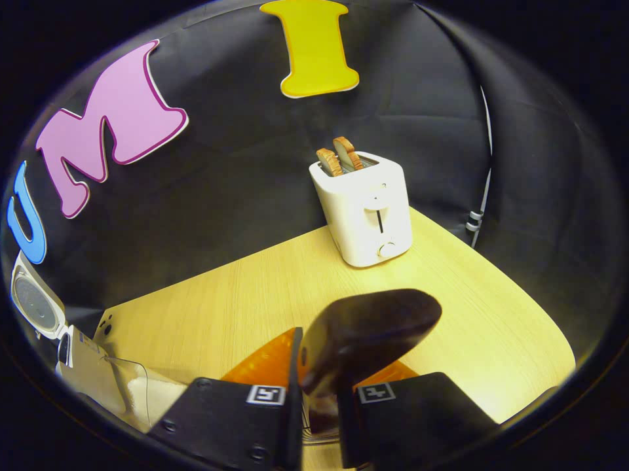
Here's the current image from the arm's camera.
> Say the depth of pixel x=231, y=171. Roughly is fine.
In this image, the depth of pixel x=231, y=171 is roughly 13 inches.
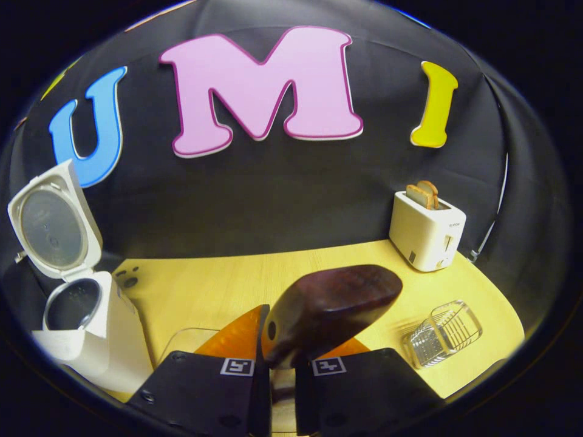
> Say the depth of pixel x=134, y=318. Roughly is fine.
In this image, the depth of pixel x=134, y=318 is roughly 9 inches.
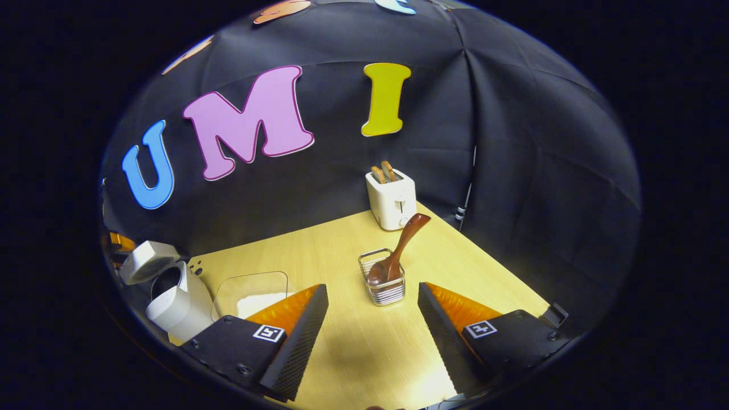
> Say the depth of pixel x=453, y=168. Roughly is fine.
In this image, the depth of pixel x=453, y=168 is roughly 26 inches.
